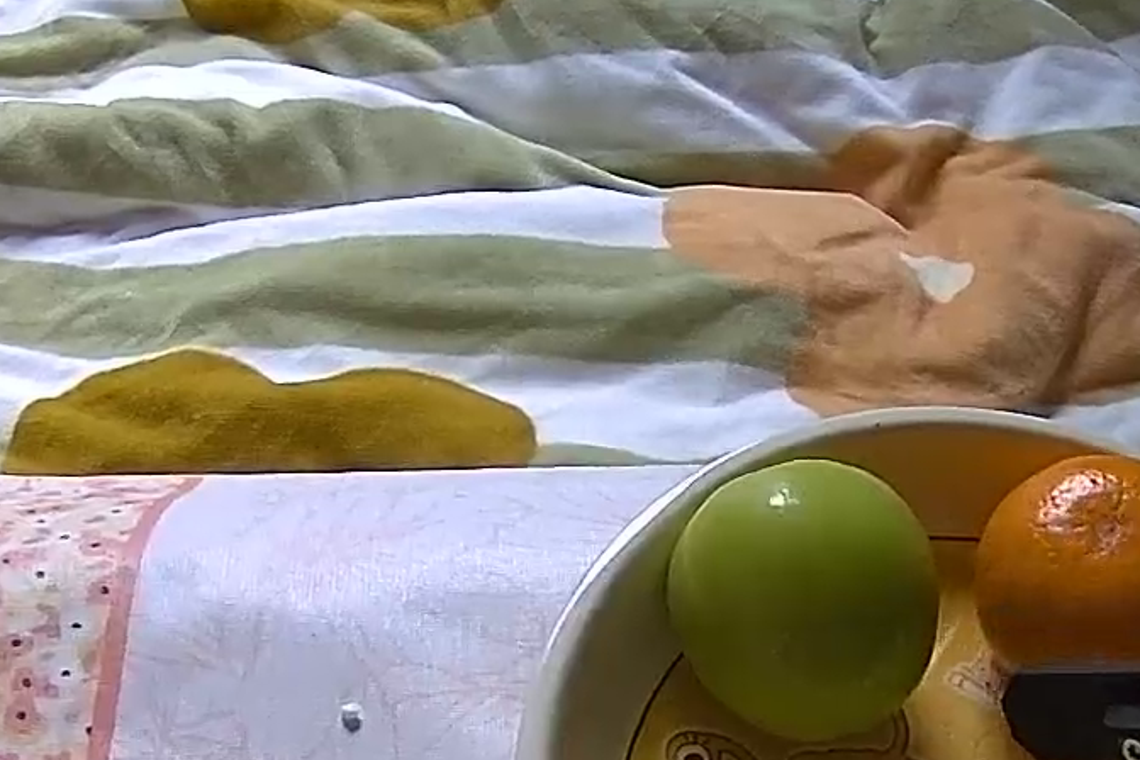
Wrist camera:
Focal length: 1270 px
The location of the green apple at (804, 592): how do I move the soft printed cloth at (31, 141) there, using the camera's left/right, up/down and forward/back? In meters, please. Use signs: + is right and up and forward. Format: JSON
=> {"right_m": 0.390, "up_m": -0.256, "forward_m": -0.414}
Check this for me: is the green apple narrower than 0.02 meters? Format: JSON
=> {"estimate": false}
